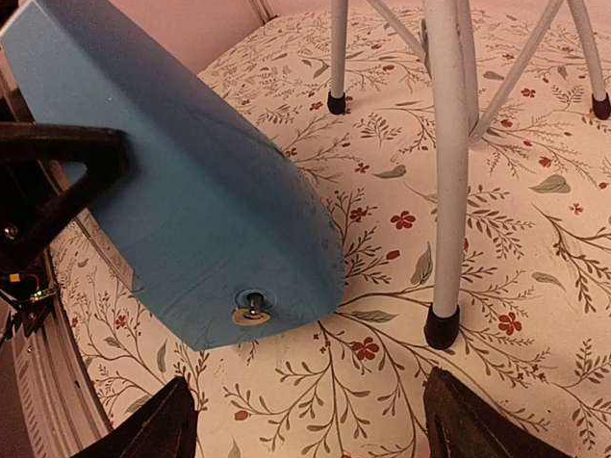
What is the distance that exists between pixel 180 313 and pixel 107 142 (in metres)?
0.10

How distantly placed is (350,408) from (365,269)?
92 mm

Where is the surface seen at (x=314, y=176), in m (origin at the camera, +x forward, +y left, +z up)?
(0.292, -0.008, 0.047)

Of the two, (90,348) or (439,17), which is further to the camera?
(90,348)

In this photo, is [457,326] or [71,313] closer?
[457,326]

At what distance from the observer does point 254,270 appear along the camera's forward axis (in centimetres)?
15.1

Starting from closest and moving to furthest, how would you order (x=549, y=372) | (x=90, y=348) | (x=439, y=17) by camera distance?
(x=439, y=17) → (x=549, y=372) → (x=90, y=348)

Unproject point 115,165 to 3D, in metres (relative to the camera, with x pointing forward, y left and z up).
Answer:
(0.109, 0.072, 0.024)

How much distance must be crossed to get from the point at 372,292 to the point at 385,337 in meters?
0.03

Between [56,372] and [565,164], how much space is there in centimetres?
53.2

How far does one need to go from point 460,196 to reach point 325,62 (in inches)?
15.05

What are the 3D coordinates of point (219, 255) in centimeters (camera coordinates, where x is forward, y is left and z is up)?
(14.4, 3.9, -1.2)

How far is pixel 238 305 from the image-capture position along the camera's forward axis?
16.4 centimetres

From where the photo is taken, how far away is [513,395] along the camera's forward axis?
137 millimetres

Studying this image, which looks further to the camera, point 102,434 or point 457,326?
point 102,434

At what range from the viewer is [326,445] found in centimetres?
15.9

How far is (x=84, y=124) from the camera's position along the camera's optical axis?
102 mm

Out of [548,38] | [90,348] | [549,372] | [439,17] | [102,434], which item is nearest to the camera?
[439,17]

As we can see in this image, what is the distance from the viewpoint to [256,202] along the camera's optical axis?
13.9 cm

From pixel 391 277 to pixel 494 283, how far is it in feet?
0.22

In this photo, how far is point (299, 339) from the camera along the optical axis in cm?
20.7

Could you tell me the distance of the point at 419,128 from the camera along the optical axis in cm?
28.0

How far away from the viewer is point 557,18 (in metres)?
0.32
